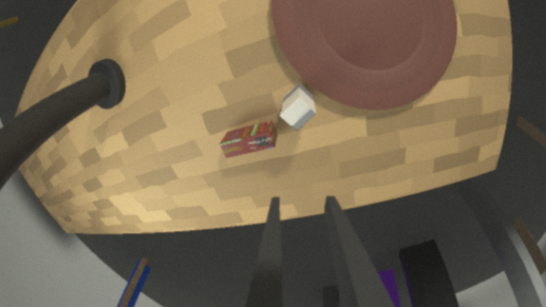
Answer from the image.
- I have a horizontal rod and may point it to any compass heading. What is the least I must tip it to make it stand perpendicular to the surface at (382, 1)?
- around 90°
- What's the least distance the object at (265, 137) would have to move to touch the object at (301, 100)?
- around 36 mm
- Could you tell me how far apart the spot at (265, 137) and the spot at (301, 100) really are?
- around 81 mm
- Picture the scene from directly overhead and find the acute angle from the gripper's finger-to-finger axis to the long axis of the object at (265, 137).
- around 16°
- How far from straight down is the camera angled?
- around 32°
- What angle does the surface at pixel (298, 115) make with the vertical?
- around 90°
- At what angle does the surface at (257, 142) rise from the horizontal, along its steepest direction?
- around 0°
